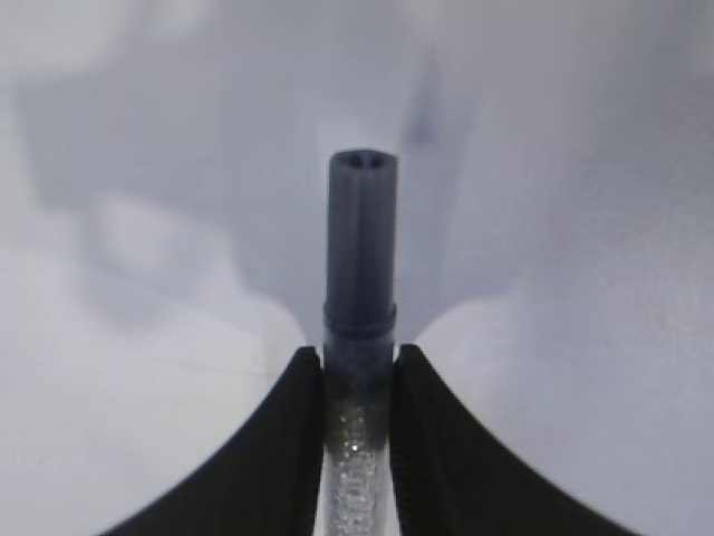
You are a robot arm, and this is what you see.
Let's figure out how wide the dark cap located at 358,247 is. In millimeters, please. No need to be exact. 12 mm
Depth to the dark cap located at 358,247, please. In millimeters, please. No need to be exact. 96 mm
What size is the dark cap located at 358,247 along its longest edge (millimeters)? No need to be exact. 35 mm
